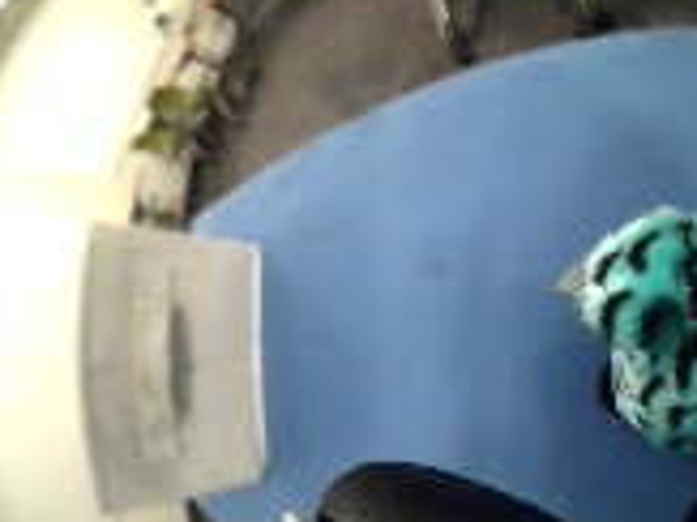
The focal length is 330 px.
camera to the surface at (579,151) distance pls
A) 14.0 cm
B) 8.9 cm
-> A
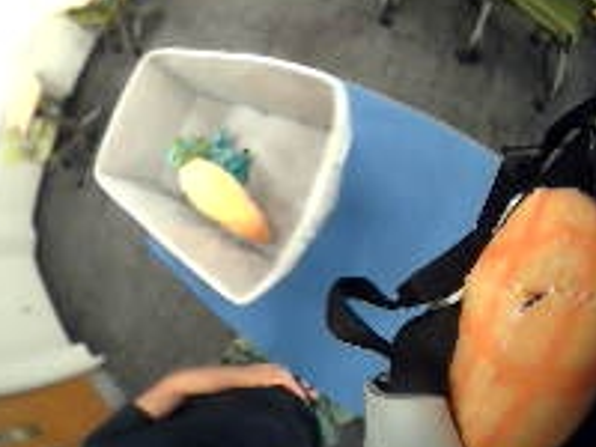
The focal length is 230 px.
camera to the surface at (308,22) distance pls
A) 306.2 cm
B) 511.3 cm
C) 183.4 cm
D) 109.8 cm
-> D
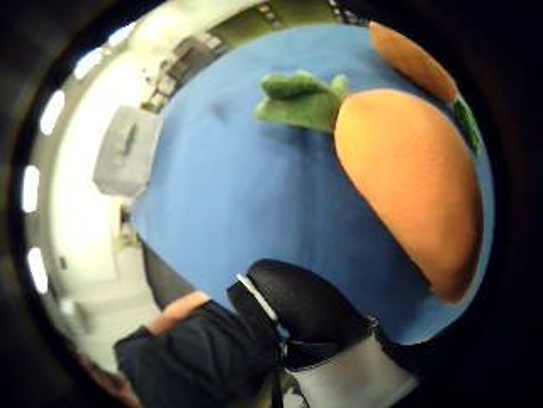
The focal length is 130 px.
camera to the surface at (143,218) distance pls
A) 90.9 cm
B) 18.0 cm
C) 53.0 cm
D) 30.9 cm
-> D
